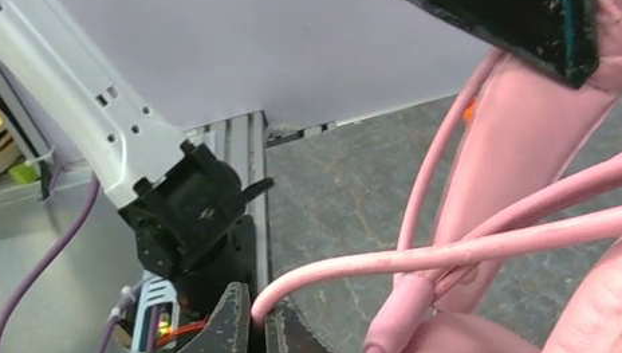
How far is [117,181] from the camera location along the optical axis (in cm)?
40.3

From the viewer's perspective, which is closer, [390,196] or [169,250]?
[169,250]

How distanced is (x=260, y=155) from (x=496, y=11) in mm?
493

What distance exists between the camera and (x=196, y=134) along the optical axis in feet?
2.490

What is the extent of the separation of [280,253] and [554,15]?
37.8cm

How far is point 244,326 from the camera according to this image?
0.352 ft

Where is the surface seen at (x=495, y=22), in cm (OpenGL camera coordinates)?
(6.3, 5.2, -20.9)

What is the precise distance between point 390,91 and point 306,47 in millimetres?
126

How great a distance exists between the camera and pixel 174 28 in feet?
2.277

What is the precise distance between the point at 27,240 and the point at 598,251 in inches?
23.49

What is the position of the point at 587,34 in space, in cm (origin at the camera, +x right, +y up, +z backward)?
(9.5, 4.8, -21.2)

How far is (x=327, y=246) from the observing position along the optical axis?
1.766 feet

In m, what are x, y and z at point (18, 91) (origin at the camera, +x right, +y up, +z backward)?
(-0.362, 0.104, -0.698)

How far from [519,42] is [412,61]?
0.540 metres

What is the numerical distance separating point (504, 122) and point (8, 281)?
1.899 ft

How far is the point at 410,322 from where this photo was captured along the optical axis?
5.83 inches

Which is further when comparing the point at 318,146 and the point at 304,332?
the point at 318,146

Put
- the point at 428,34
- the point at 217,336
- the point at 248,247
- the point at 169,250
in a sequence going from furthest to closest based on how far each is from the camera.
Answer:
1. the point at 428,34
2. the point at 248,247
3. the point at 169,250
4. the point at 217,336

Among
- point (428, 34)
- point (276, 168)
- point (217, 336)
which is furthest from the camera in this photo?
point (428, 34)

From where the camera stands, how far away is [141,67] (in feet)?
2.361

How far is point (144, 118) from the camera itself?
0.413 meters

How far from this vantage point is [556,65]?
0.715ft

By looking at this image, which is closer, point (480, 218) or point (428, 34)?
point (480, 218)
